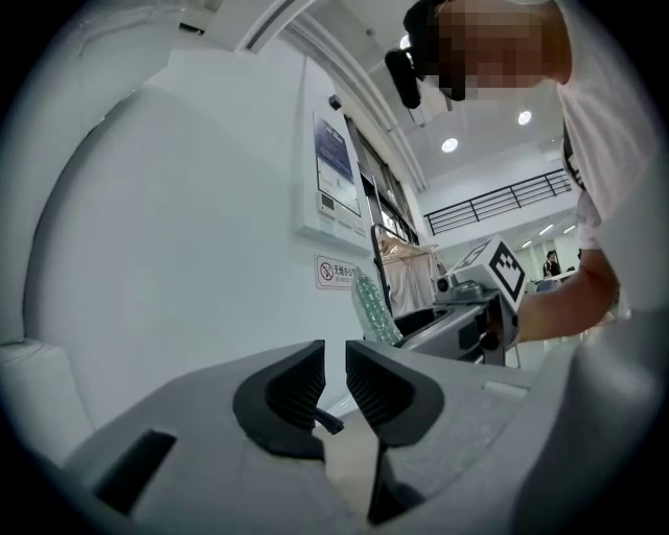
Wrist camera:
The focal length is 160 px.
[request] Tell me if pixel [199, 306] is farther away than pixel [393, 125].
[reply] No.
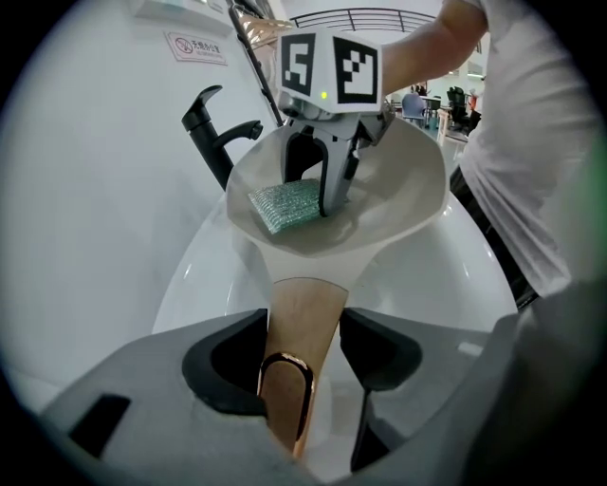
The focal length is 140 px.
[request] Tell me if pixel [358, 111] is farther away than pixel [287, 111].
[reply] No.
